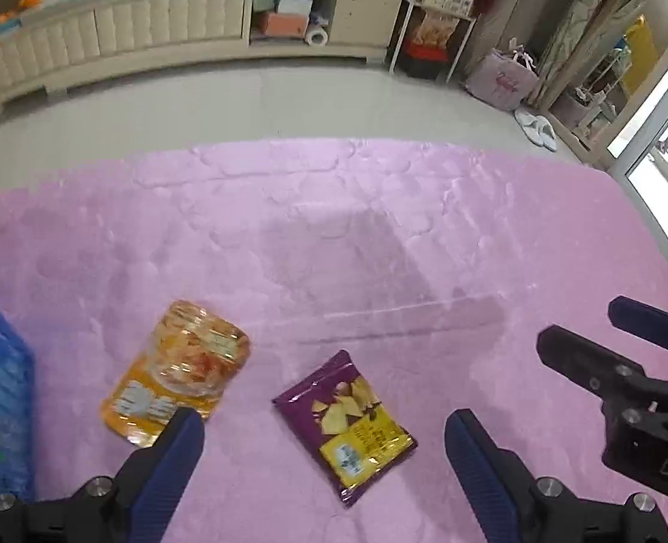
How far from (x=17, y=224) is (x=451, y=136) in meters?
1.266

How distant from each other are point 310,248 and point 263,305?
0.058 metres

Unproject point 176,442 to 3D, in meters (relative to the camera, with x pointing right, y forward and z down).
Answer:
(-0.043, 0.084, 0.045)

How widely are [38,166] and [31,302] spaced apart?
3.205 ft

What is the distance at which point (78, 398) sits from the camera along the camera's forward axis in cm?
17.3

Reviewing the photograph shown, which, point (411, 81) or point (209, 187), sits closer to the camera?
point (209, 187)

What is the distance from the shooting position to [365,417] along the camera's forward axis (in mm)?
193

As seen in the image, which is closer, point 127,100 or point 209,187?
point 209,187

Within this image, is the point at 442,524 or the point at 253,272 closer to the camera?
the point at 442,524

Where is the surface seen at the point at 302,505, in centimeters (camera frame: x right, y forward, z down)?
(-1.6, 16.8, 12.6)

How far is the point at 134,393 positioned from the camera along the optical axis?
18.0 centimetres

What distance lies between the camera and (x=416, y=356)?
23.2 centimetres

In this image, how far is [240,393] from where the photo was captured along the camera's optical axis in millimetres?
197

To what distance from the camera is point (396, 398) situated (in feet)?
0.701

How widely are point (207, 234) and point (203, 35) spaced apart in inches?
48.68

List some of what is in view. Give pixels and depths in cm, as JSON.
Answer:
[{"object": "orange snack bag", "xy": [176, 368], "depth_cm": 18.9}, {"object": "pink quilt", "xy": [317, 245], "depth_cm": 26.6}, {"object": "purple snack bag", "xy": [345, 427], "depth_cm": 18.8}]

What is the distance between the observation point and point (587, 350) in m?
0.114

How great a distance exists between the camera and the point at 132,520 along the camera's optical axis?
0.056 meters
